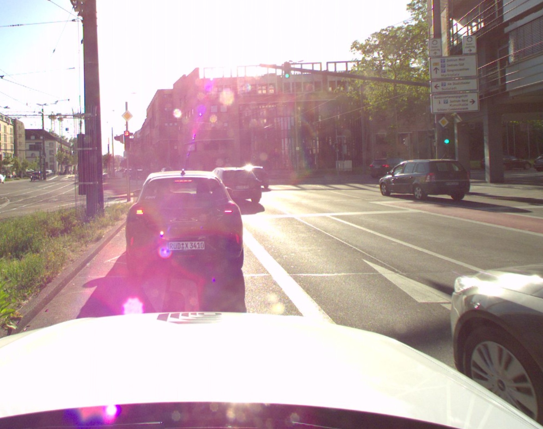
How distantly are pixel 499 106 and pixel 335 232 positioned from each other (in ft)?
67.0

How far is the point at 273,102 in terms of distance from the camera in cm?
7404

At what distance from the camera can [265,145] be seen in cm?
7321

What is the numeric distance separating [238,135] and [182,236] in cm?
7016

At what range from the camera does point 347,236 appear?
8.85 metres

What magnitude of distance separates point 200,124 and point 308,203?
60.5 meters

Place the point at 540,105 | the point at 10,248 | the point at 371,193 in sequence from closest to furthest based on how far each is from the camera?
the point at 10,248 < the point at 371,193 < the point at 540,105

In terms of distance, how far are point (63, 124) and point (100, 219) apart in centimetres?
3149

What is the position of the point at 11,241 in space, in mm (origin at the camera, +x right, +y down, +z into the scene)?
(-4652, 534, 6382)

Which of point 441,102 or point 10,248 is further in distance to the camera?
point 441,102

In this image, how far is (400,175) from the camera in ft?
61.4

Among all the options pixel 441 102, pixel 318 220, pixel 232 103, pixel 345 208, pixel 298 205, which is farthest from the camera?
pixel 232 103

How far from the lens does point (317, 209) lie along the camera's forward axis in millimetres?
13656

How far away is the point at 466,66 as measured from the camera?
2185 centimetres

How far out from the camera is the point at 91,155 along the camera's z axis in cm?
962

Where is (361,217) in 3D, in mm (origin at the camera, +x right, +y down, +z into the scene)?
(2345, 15, 11979)

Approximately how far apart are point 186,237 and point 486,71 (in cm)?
2527

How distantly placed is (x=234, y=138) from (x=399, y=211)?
206 ft

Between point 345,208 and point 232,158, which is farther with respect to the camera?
point 232,158

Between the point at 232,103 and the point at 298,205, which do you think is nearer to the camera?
the point at 298,205

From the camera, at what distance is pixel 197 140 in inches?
2893

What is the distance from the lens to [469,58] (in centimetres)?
2181

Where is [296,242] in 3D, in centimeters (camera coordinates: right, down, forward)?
(38, 51, 800)
